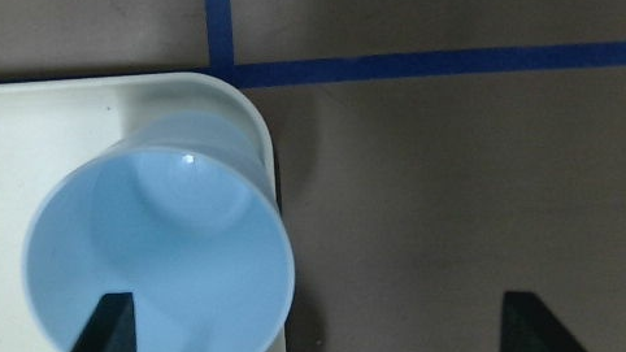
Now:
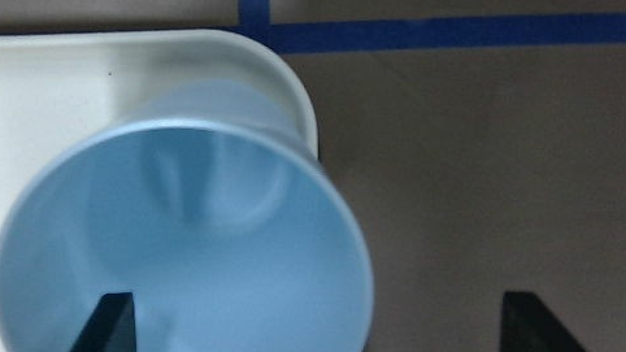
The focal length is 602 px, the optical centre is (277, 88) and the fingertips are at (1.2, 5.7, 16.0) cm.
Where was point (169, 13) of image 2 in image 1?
[154, 59]
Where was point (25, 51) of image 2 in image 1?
[41, 93]
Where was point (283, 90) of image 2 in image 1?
[246, 119]
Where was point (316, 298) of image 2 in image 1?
[265, 279]
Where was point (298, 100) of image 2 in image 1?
[257, 127]
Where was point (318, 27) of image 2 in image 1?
[273, 66]
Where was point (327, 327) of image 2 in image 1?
[271, 299]
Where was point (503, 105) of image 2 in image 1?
[425, 124]
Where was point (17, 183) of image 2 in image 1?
[37, 198]
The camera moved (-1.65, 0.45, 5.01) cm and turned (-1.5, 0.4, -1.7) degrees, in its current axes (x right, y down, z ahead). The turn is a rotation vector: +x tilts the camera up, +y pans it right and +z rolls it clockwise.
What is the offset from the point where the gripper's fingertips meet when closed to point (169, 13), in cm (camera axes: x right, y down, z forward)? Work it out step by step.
Match in image 1: (154, 59)
Lens distortion: small
Corrected for the turn = (154, 59) rotated by (1.5, -0.4, 1.7) degrees = (151, 39)
Shift in y = 39 - 13 = 26 px
Pixels from centre = 39 - 88 = -49 px
Depth = (focal length * move down - pixels from centre * move ahead) / shift = (602 * 0.45 - (-49) * 5.01) / 26 = (270.9 - (-245.49)) / 26 = 516.39 / 26 = 19.9 cm
Right of the camera = (x - centre x) * depth / focal length = (169 - 277) * 19.9 / 602 = -3.6 cm
Down from the camera = (y - centre y) * depth / focal length = (13 - 88) * 19.9 / 602 = -2.5 cm
From the fingertips = (right, down, depth) - fingertips = (-3.6, -2.5, 19.9) - (1.2, 5.7, 16.0) = (-4.8, -8.2, 3.9) cm
Between the fingers? no
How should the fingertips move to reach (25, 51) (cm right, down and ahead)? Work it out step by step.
Match in image 1: (41, 93)
Lens distortion: small
Corrected for the turn = (41, 93) rotated by (1.5, -0.4, 1.7) degrees = (36, 70)
Shift in y = 70 - 51 = 19 px
Pixels from centre = 70 - 88 = -18 px
Depth = (focal length * move down - pixels from centre * move ahead) / shift = (602 * 0.45 - (-18) * 5.01) / 19 = (270.9 - (-90.18)) / 19 = 361.08 / 19 = 19.0 cm
Right of the camera = (x - centre x) * depth / focal length = (25 - 277) * 19.0 / 602 = -8.0 cm
Down from the camera = (y - centre y) * depth / focal length = (51 - 88) * 19.0 / 602 = -1.2 cm
From the fingertips = (right, down, depth) - fingertips = (-8.0, -1.2, 19.0) - (1.2, 5.7, 16.0) = (-9.2, -6.9, 3.0) cm
Between the fingers? no
